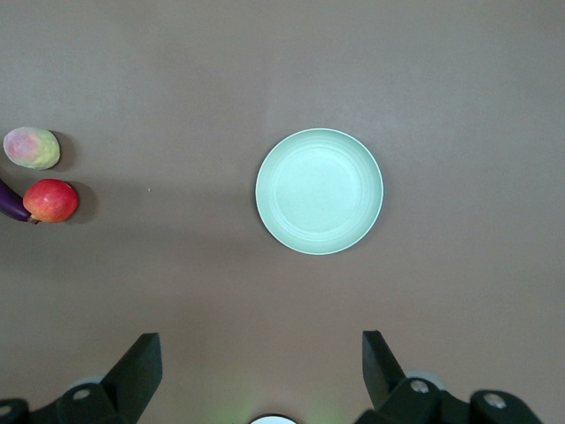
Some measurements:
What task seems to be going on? The gripper appears open and empty above the surface, perhaps ready to pick something up, but the exact task isn't clear.
Compute the depth of pixel (65,289) in camera coordinates. Depth: 27.1 inches.
Can you tell me whether pixel (371,207) or pixel (28,397) is closer to the camera? It's pixel (371,207).
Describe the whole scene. An empty mint-green plate sits on a plain grayish surface. At the left edge are a pale green and pink fruit, a red pomegranate-like fruit and part of a dark purple eggplant. Two black gripper fingers reach in from the bottom, with the edge of a white round object between them.
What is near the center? It is a round, empty mint-green plate.
How far does the green plate seen at (320,191) lie from the point of view of this shot? About 24.4 inches.
